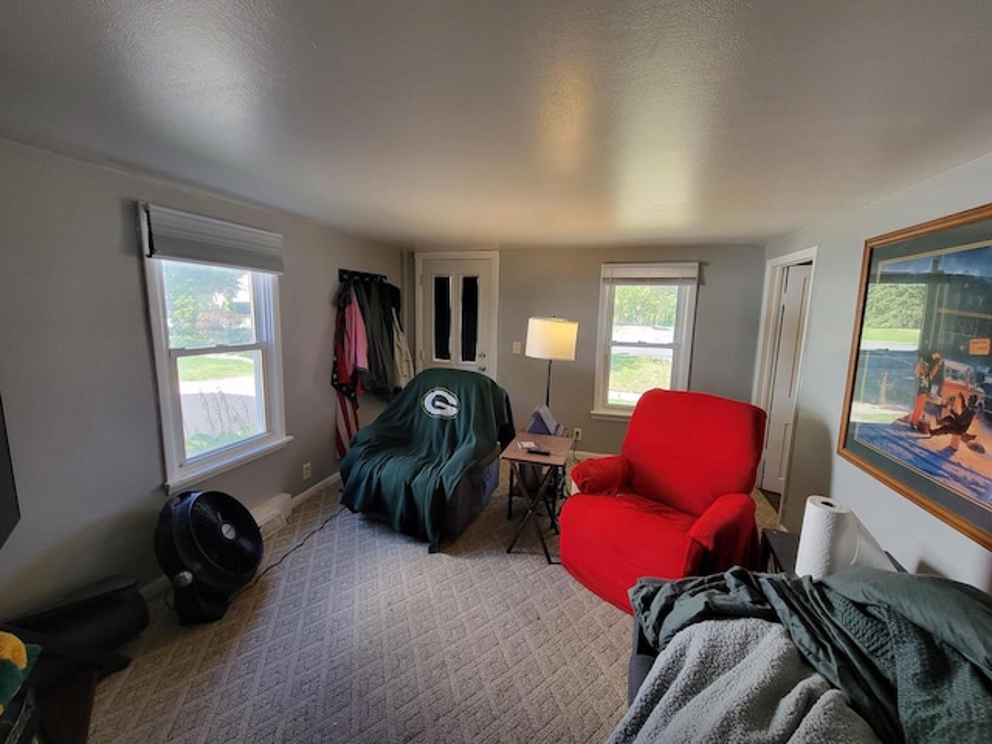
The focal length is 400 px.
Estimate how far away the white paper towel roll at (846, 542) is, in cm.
124.7
